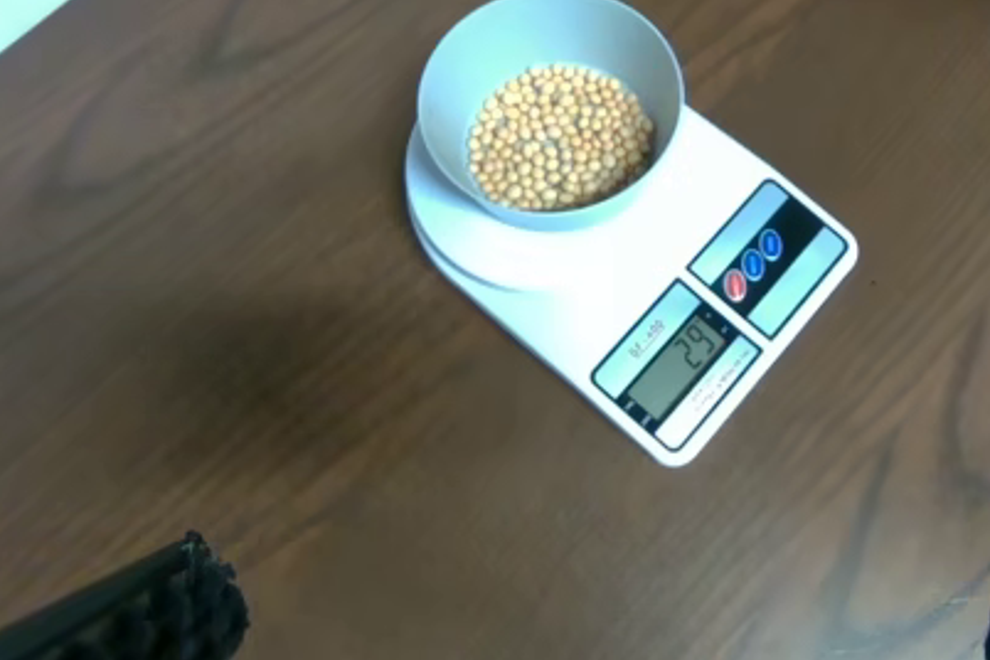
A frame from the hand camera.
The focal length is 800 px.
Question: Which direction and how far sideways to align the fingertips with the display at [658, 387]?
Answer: That's 2.0 cm right.

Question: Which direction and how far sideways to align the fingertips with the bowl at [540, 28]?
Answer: That's 3.8 cm left.

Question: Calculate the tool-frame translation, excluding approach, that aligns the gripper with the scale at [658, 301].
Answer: It's 2.0 cm right and 9.6 cm down in the gripper's frame.

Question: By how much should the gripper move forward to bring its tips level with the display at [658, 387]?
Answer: 26.1 cm more.

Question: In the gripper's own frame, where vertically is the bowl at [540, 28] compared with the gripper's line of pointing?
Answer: 2.6 cm up.

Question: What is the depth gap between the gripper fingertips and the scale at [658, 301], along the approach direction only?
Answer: About 28.8 cm, forward only.

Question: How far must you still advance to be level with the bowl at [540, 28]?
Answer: It's 34.8 cm.

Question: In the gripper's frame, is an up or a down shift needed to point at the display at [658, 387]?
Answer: You'd move down.

